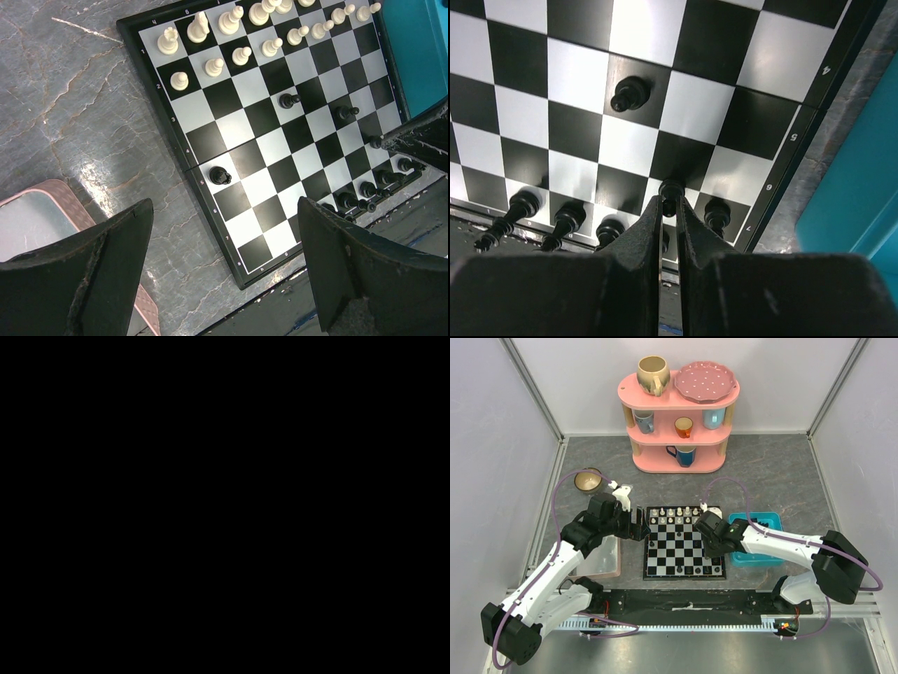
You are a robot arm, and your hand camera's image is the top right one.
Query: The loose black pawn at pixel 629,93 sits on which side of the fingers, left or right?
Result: left
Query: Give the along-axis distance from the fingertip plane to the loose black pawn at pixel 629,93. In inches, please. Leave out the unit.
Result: 1.1
